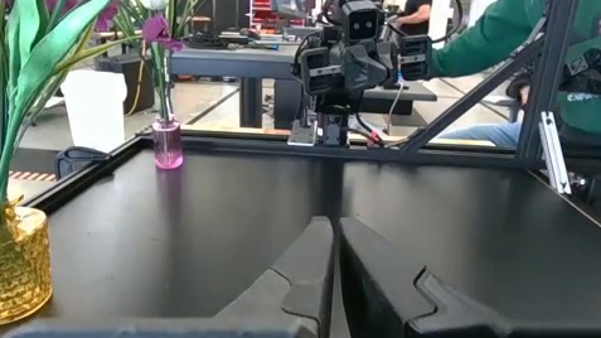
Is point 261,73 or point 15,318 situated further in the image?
point 261,73

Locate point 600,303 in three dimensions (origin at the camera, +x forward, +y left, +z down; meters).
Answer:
(0.384, -0.283, 0.127)

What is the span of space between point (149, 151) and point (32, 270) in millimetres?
445

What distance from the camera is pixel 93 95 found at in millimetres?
3186

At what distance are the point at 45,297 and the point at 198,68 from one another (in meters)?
0.897

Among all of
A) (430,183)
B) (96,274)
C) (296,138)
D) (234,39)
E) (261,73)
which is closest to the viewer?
(96,274)

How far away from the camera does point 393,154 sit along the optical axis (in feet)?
2.507

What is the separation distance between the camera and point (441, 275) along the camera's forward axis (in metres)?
0.418

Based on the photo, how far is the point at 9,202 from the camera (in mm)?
326

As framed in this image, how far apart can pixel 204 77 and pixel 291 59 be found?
0.865ft

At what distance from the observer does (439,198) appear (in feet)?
1.985

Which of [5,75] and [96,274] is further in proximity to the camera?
[96,274]

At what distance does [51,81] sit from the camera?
286 mm

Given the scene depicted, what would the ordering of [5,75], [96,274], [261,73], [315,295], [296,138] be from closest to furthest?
[315,295] < [5,75] < [96,274] < [296,138] < [261,73]

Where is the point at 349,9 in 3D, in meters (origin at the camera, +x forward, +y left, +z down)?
(0.555, -0.067, -0.219)

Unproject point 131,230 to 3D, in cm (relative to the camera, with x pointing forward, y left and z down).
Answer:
(48.3, 20.0, 7.2)

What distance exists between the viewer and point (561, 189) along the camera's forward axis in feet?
2.126

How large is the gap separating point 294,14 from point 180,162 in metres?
0.758

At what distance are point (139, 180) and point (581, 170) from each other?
781 millimetres

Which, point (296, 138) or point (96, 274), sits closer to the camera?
point (96, 274)

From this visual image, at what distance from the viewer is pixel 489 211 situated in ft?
1.863

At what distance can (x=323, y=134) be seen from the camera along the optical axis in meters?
0.768

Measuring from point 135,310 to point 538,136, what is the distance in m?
0.708
